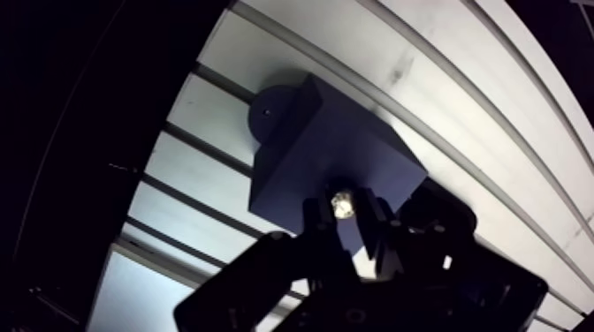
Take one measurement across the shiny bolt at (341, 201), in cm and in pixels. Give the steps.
True size ≈ 1.4 cm
Opposite edges: (339, 191), (345, 218)
Size in the image = √((345 - 339)² + (218 - 191)²) = 28 px
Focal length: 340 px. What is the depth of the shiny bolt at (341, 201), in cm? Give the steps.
Depth = focal length · true size / size in the image = 340 · 1.4 / 28 = 17.0 cm
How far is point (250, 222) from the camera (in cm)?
28.0
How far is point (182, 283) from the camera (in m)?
0.30
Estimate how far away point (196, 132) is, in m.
0.24
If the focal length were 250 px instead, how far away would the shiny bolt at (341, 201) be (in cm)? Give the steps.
Depth = focal length · true size / size in the image = 250 · 1.4 / 28 = 12.5 cm
